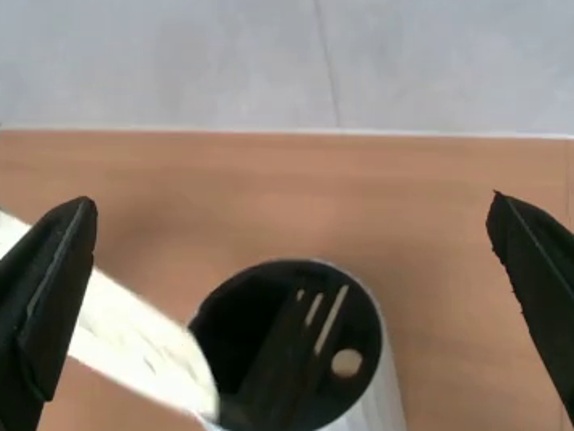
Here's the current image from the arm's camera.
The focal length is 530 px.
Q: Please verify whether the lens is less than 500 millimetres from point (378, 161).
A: No
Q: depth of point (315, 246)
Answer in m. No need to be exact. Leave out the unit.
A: 0.71
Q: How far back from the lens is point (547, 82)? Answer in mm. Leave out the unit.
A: 655
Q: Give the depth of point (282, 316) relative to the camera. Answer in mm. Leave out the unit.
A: 380
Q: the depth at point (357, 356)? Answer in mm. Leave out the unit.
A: 349
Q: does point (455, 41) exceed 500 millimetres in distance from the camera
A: Yes
